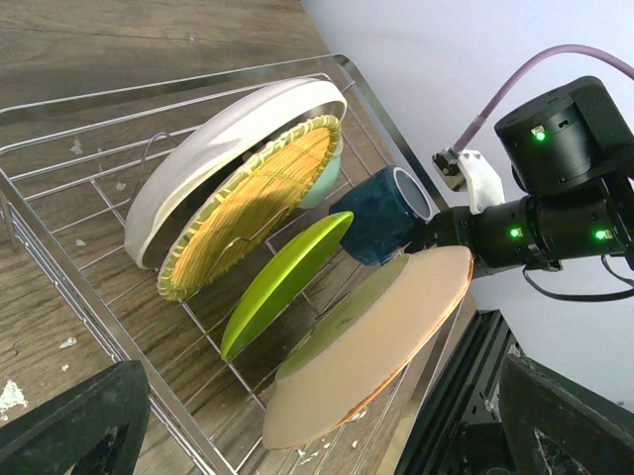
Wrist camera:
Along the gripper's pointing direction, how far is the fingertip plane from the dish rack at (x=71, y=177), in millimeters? about 229 millimeters
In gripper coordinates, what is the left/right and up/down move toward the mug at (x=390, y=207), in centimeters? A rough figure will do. right: 7 centimeters and down: 6 centimeters
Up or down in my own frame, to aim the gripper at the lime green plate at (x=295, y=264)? down
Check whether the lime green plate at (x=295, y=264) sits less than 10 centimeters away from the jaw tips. no
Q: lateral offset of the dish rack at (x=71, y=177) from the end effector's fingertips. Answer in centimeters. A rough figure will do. left: 20 centimeters
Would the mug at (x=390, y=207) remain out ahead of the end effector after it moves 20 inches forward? no
